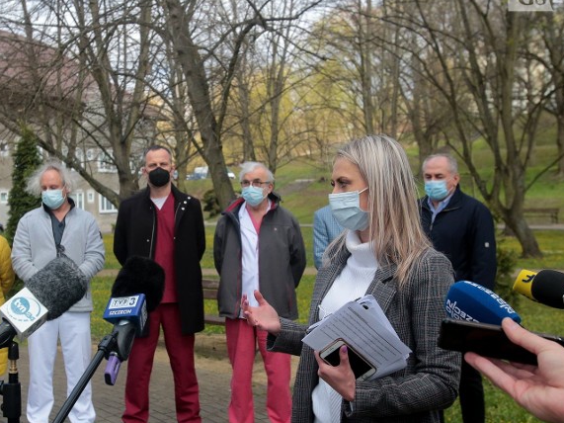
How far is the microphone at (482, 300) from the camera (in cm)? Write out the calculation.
Edge pixels: (444, 305), (520, 318)
Real size parallel to the image plane: about 19.5 cm
Size in the image = sqrt((520 - 444)^2 + (318 - 305)^2) = 77 px
Focal length: about 720 px
Depth = focal length * real size / size in the image = 720 * 19.5 / 77 = 182.3 cm
